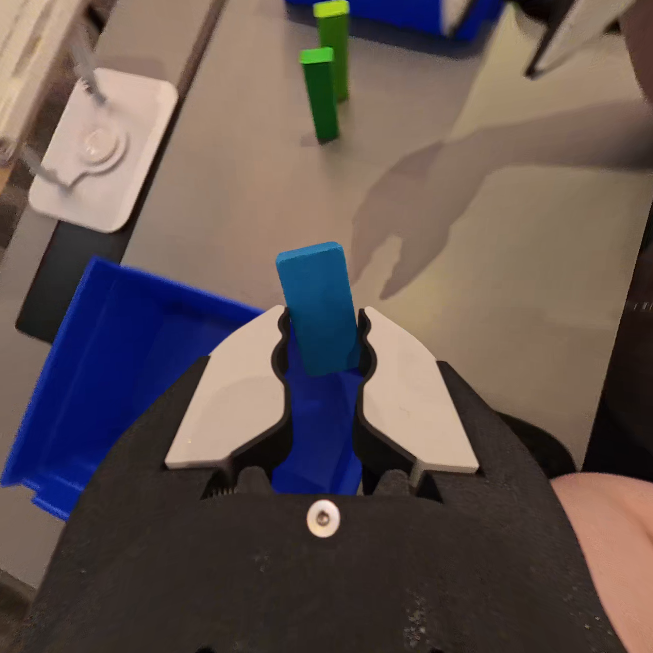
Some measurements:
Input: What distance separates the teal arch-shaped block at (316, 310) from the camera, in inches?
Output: 5.0 inches
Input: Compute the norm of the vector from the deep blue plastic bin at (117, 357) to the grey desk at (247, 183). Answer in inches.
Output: 10.1 inches
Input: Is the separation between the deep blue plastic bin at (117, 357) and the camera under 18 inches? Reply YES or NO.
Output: YES
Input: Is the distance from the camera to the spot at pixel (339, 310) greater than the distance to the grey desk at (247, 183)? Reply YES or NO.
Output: NO
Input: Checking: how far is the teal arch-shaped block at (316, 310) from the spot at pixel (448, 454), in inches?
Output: 3.1 inches
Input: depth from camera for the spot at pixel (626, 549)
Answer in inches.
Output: 6.7 inches
